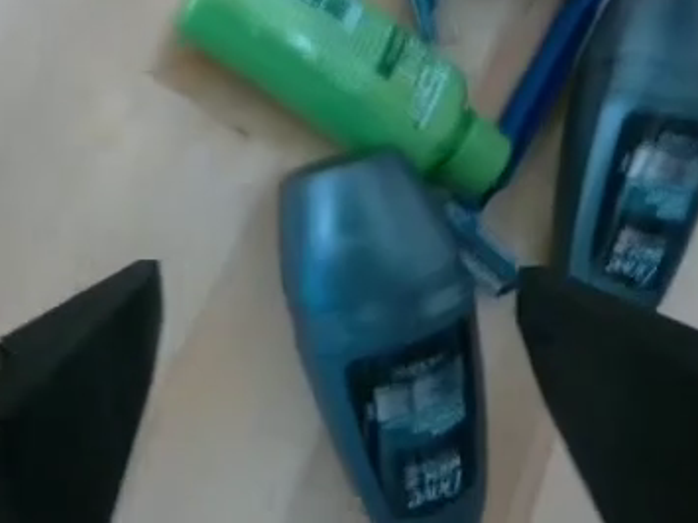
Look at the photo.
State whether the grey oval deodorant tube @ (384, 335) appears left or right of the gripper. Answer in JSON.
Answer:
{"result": "right"}
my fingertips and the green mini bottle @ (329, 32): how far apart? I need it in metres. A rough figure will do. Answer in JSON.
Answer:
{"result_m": 0.08}
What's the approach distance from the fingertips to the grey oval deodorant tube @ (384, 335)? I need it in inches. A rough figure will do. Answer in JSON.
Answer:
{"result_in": 1}
